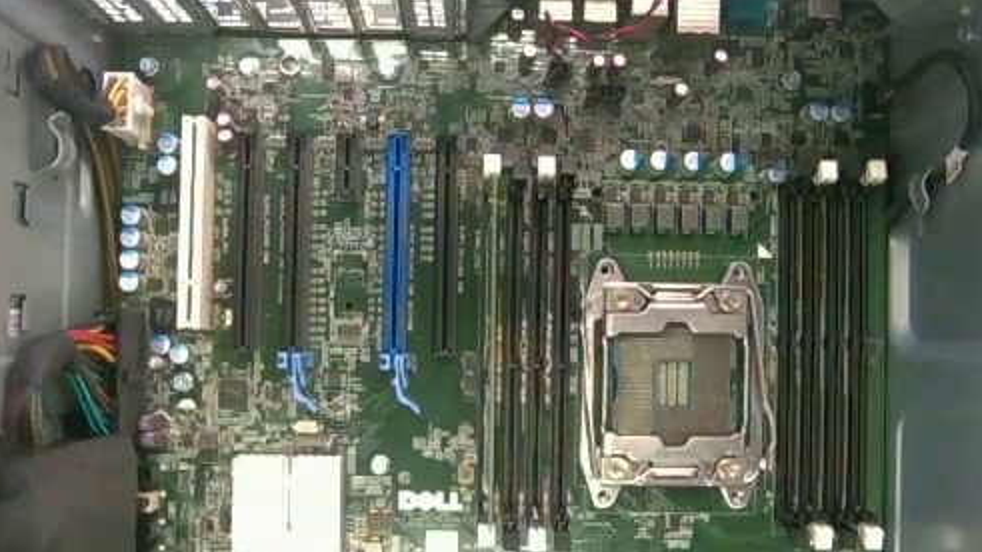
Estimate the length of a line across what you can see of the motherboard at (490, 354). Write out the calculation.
Actual size ≈ 30.8 cm
Edge pixels: (149, 354), (881, 354)
Apparent size = 881 − 149 = 732 px
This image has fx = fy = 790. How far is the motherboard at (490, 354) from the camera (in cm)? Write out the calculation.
Distance = focal length × actual size / apparent size = 790 × 30.8 / 732 = 33.2 cm
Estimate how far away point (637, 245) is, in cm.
33.4
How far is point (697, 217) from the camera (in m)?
0.333
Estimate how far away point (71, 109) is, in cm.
27.6
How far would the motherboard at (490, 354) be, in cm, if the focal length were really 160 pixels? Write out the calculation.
Distance = focal length × actual size / apparent size = 160 × 30.8 / 732 = 6.7 cm
